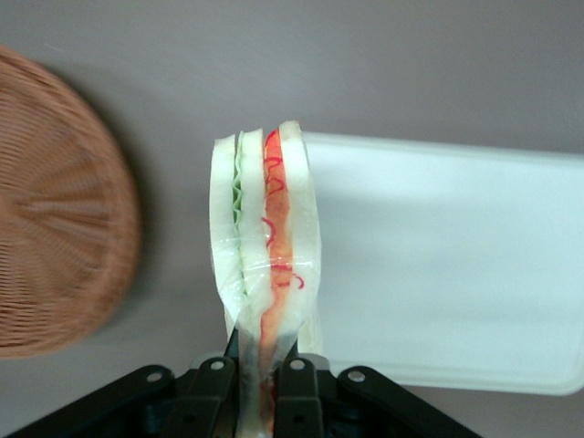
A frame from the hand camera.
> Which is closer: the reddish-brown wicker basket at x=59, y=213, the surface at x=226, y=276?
the surface at x=226, y=276
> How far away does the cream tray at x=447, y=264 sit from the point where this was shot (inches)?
14.7 inches
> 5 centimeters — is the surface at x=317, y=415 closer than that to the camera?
no
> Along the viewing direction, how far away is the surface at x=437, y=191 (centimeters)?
35.5 centimeters
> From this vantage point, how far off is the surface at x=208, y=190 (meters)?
0.359 meters
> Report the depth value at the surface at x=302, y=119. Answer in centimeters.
34.1 centimeters
